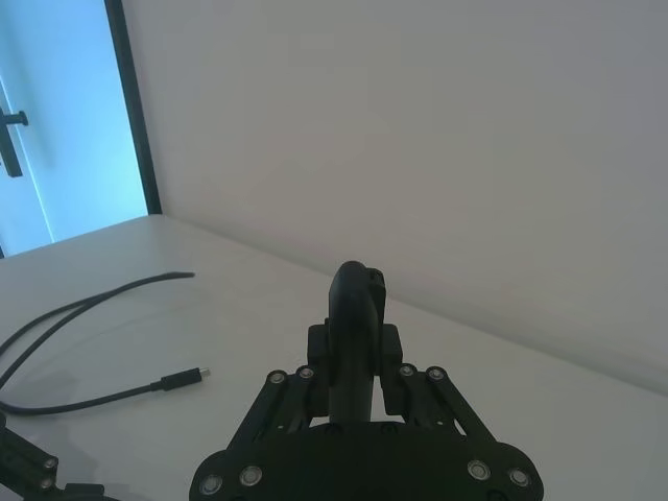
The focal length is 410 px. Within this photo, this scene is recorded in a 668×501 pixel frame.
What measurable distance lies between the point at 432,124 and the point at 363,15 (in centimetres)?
14.0

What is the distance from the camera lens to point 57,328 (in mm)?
426

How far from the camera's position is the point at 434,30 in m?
0.399

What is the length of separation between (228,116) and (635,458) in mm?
631

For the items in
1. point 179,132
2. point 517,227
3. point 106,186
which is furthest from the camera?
point 106,186

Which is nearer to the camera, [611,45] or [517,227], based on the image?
[611,45]

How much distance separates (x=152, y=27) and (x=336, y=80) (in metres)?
0.394

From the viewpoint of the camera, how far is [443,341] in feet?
1.438

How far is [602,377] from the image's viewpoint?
386mm

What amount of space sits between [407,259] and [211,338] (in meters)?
0.255

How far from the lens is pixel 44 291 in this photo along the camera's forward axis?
0.523 m

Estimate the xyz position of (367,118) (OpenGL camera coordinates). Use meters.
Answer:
(0.044, 0.156, -0.483)

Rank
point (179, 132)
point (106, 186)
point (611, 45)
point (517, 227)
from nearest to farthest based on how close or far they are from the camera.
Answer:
1. point (611, 45)
2. point (517, 227)
3. point (179, 132)
4. point (106, 186)

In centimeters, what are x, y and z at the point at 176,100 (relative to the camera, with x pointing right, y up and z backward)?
(-26.8, 26.2, -71.2)

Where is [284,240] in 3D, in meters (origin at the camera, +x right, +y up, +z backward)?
(-0.075, 0.017, -0.670)

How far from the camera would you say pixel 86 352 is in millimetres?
421

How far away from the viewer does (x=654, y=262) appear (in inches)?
14.00

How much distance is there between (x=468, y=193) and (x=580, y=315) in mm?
168

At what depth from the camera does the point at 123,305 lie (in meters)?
0.492

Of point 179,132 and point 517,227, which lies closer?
point 517,227

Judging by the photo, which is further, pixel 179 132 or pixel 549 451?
pixel 179 132

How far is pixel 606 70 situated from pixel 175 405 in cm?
45.7

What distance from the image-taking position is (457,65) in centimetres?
39.7
